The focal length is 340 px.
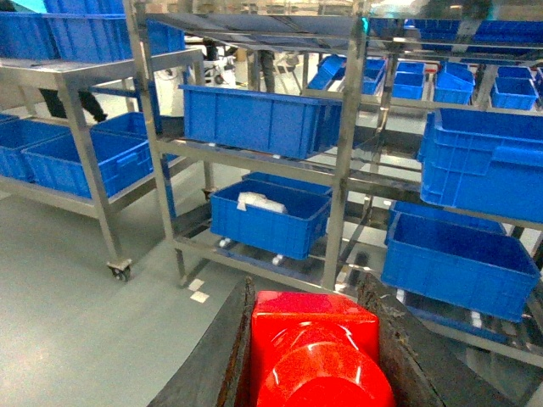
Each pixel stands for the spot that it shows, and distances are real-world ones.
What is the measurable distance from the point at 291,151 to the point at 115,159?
0.80 meters

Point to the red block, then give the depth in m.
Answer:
(314, 348), 0.070 m

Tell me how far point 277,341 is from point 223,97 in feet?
3.52

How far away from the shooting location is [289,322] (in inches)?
3.20

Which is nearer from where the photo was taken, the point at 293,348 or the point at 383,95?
the point at 293,348

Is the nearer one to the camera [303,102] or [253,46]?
[303,102]

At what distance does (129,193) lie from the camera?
1457 millimetres

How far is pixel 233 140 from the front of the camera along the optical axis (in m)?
1.10

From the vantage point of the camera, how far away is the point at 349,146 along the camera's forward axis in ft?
2.88

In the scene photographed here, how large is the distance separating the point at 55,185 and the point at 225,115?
0.90 metres

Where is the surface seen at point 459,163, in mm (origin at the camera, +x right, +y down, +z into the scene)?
(374, -101, 692)

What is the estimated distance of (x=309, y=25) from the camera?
94.1cm

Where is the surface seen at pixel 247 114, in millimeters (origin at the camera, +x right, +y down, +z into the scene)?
(-90, -301, 1048)

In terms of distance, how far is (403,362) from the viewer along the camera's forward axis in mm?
69

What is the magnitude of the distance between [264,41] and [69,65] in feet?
2.42

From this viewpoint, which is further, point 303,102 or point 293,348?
point 303,102

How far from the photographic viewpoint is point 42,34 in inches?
54.90

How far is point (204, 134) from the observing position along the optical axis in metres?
1.14

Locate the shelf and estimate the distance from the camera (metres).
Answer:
(344, 170), 0.914 metres
